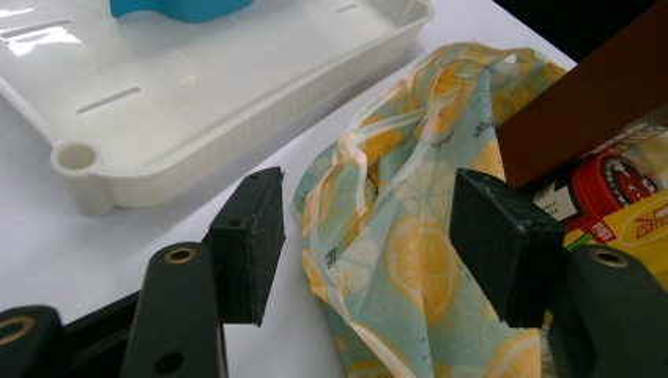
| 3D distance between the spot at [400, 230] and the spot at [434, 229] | 0.6 in |
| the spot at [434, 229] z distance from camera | 6.3 in |
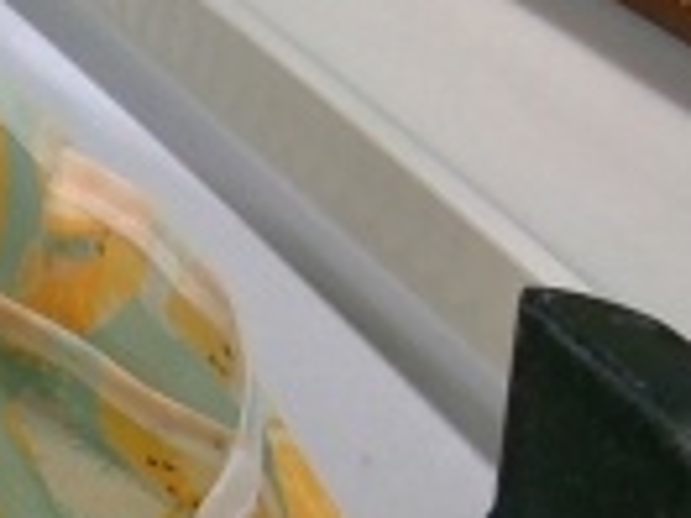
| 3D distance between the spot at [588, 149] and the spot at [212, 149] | 2.9 in |
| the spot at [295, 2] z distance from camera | 10.2 in |
